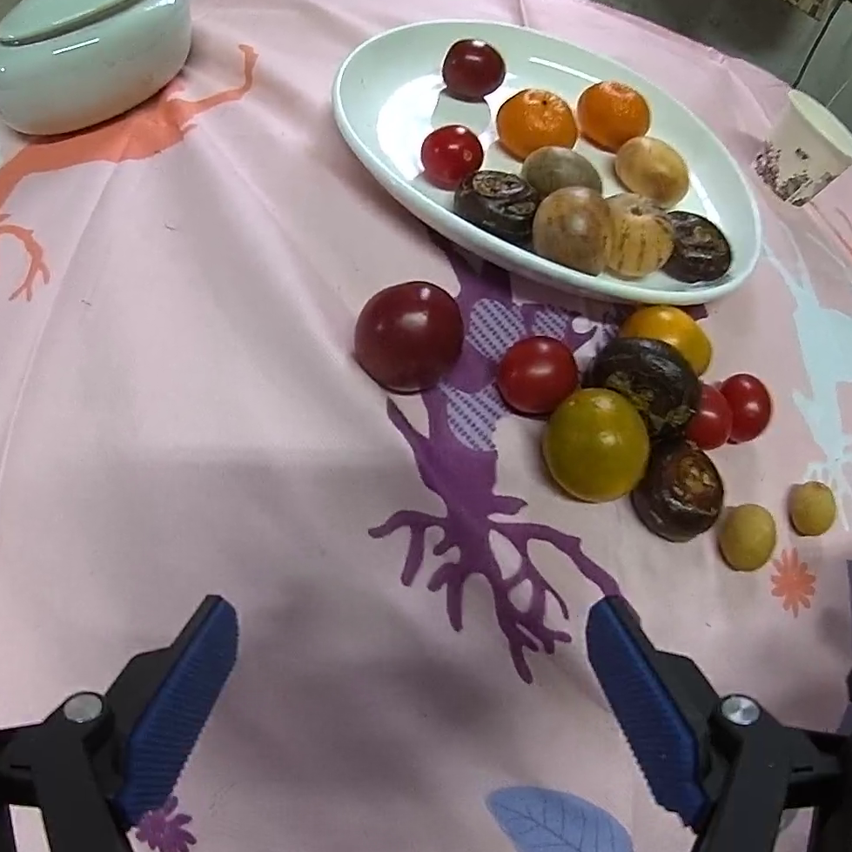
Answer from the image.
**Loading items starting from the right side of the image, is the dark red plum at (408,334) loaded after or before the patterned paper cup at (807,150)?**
after

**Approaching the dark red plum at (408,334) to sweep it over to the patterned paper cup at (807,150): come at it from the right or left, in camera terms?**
left

